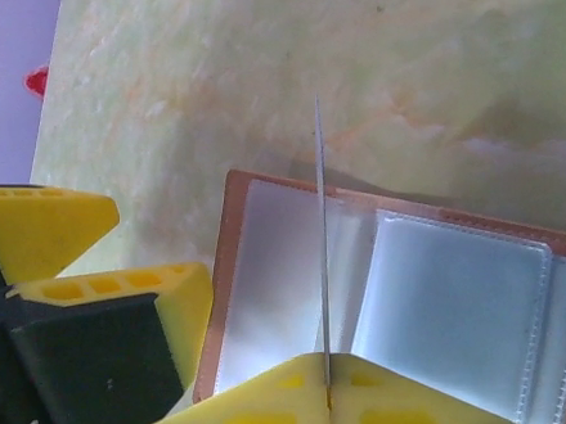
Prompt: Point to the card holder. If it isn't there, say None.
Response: (457, 318)

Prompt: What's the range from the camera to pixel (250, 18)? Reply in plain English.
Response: The distance between the lens and pixel (250, 18) is 24.8 cm.

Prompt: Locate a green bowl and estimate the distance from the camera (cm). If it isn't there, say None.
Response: None

